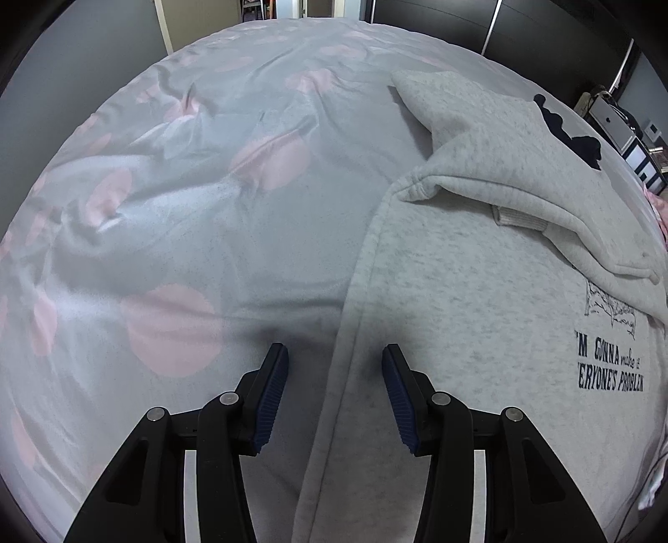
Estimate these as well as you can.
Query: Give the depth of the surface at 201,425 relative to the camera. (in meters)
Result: 0.061
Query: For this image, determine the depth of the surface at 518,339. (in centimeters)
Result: 12.5
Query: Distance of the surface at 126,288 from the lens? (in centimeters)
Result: 13.5
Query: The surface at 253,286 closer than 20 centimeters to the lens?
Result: yes
